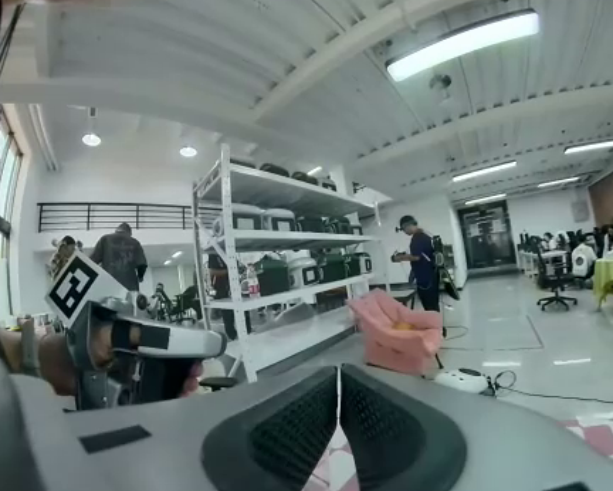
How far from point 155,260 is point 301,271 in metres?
6.413

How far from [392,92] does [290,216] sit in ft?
5.851

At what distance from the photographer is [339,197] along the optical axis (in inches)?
83.53

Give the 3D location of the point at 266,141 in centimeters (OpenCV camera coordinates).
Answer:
(-49.4, -122.6, 242.6)

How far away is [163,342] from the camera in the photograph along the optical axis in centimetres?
16.4

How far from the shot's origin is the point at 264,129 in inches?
88.91

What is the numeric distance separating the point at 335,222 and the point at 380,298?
915 mm

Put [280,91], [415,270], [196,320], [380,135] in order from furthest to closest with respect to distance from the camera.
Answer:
[196,320], [380,135], [415,270], [280,91]

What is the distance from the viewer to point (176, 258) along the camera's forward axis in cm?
659.9

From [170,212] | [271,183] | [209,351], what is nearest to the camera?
[209,351]

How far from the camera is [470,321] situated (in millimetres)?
2565

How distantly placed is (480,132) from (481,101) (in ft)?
2.604

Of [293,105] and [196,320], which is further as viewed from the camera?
[196,320]

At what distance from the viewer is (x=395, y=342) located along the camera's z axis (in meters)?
1.432

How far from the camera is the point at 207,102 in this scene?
181.1 cm

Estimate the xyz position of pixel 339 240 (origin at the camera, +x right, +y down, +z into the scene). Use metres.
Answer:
(0.333, -0.052, 2.136)

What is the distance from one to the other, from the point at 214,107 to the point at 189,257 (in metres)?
6.145

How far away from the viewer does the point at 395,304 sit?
1.979m

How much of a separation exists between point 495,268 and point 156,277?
9687 mm

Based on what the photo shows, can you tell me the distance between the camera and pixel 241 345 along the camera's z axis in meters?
1.149

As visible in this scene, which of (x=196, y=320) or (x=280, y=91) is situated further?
(x=196, y=320)

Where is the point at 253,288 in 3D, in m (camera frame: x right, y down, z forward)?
(-0.341, 0.271, 1.342)

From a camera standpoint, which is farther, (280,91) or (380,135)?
(380,135)
